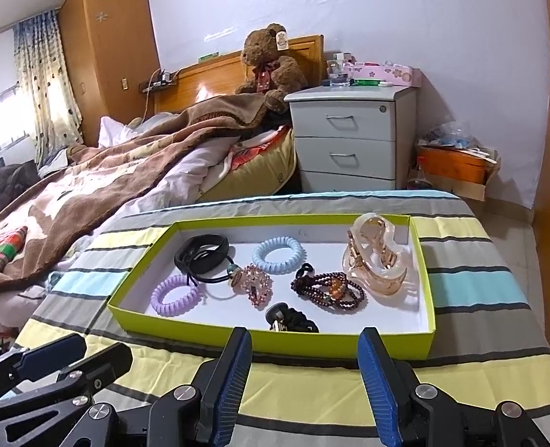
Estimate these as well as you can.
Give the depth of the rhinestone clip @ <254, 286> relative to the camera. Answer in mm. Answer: 265 millimetres.
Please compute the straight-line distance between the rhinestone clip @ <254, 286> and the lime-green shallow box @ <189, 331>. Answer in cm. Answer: 7.5 centimetres.
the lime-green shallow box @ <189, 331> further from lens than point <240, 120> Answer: No.
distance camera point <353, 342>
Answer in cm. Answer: 17.6 centimetres.
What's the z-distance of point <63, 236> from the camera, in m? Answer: 0.602 metres.
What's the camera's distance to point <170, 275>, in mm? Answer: 315 millimetres.
